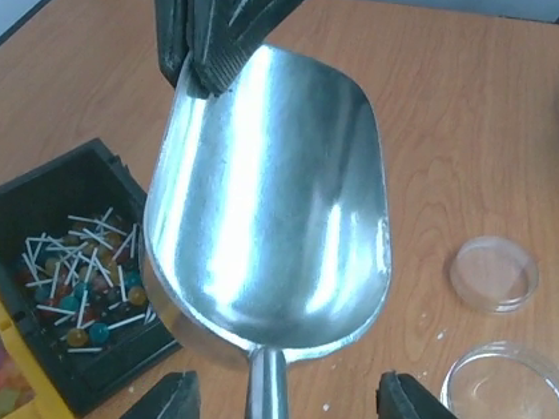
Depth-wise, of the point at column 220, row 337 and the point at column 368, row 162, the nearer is the point at column 220, row 337.
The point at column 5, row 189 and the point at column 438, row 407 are 40 centimetres apart.
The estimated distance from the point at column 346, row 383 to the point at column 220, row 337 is 30 centimetres.
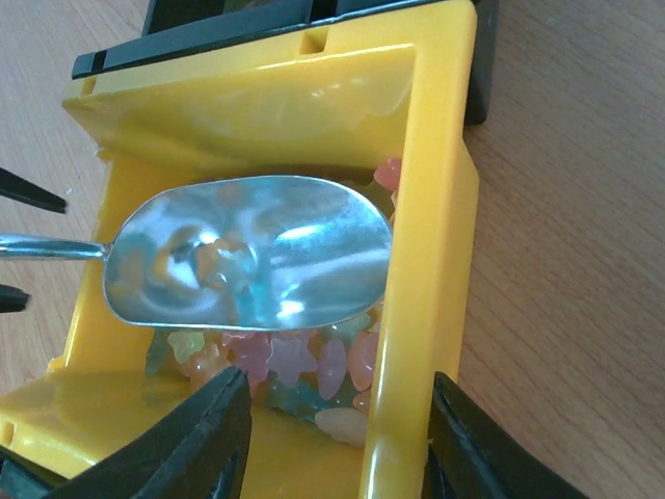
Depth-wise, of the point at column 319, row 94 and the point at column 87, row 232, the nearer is the point at column 319, row 94.
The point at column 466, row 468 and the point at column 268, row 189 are 11 centimetres apart.
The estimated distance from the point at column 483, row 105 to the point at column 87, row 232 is 24 centimetres.
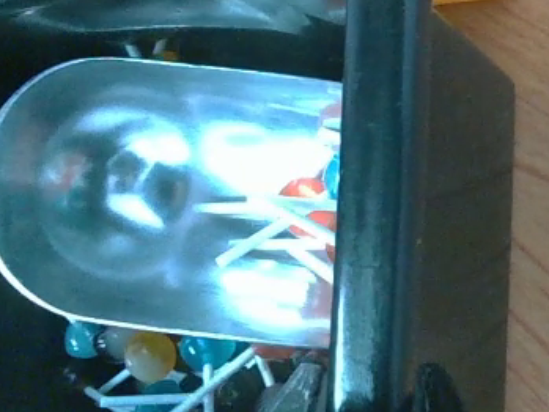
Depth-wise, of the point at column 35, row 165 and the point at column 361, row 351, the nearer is the point at column 361, row 351.
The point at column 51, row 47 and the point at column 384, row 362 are 11 centimetres apart.
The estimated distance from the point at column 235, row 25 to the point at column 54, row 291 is 8 centimetres.
